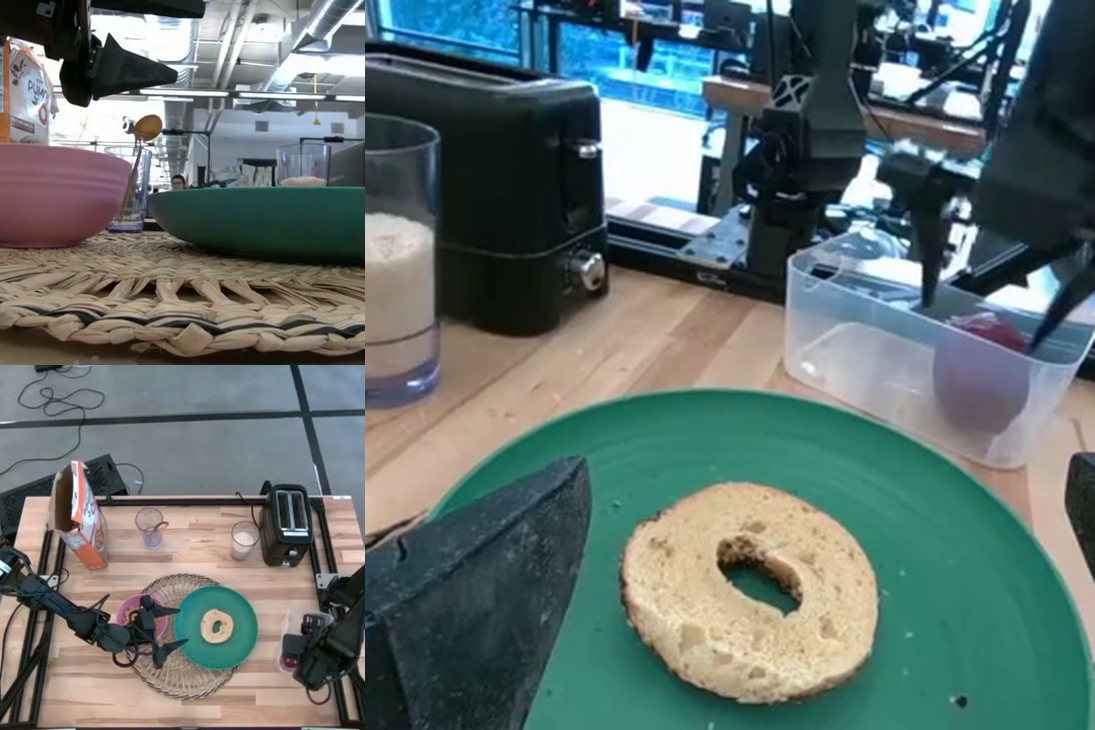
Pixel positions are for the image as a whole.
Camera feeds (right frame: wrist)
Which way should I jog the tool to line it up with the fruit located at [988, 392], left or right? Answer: Right
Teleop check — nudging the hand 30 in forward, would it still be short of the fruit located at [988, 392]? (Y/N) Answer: N
